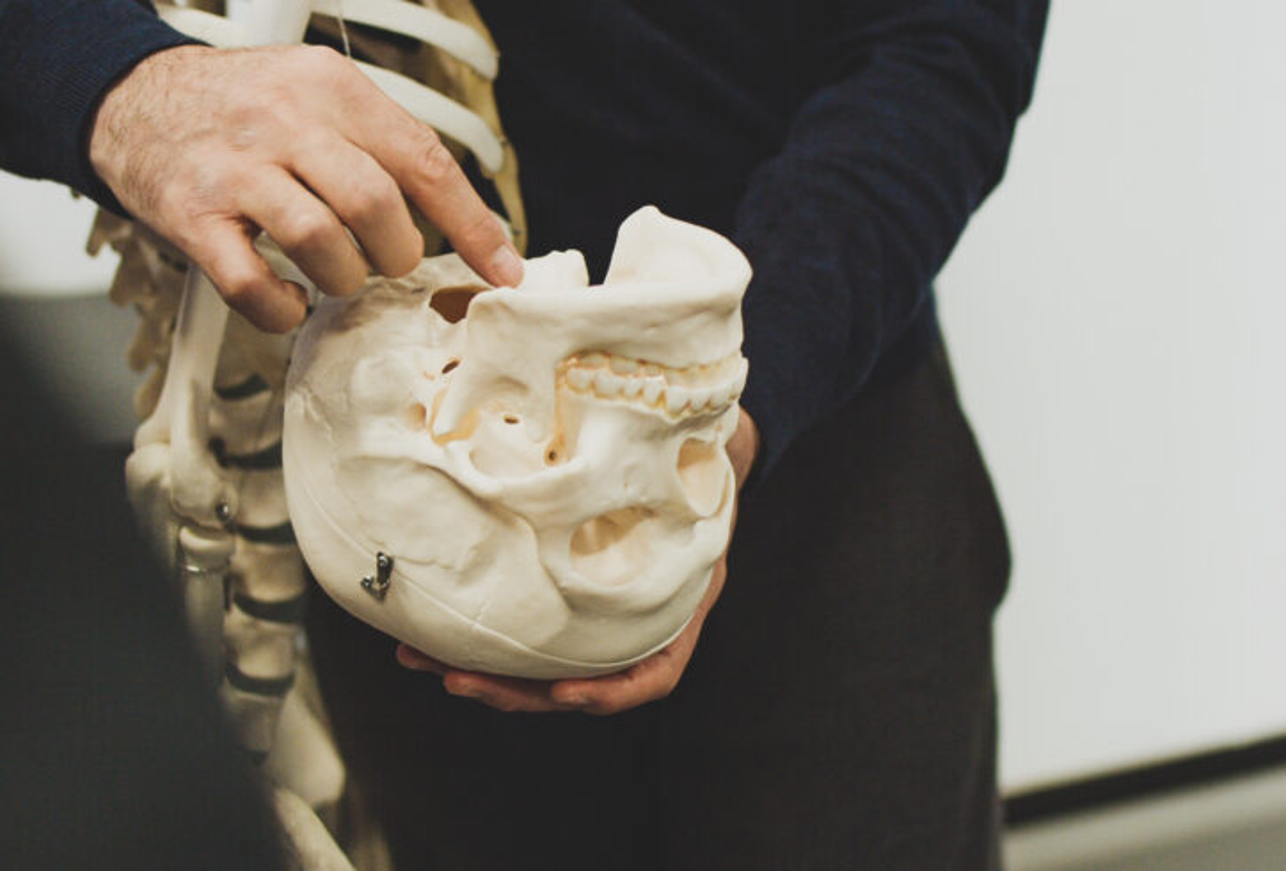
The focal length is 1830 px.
check: width of the human skull model located at <523, 450> < 20 cm? Answer yes or no.
yes

How far is the human skull model located at <523, 450> from where the picture was taken, in centimeters? Number only.
70.3

